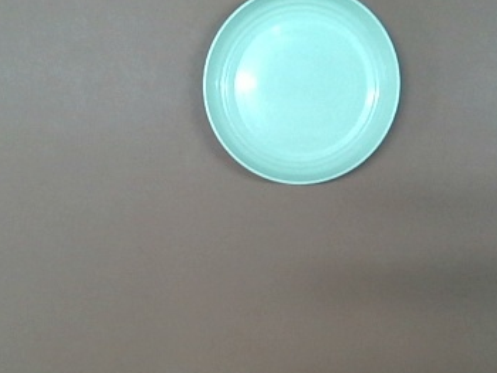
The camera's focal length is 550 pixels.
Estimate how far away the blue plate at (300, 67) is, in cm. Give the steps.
Real span: about 19.8 cm
Edge pixels: (203, 84), (399, 84)
Span in the image = 399 - 203 = 196 px
Distance from the camera = focal length * real span / span in the image = 550 * 19.8 / 196 = 55.6 cm
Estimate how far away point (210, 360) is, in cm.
63.9
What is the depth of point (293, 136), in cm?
58.5
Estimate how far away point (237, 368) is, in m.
0.639
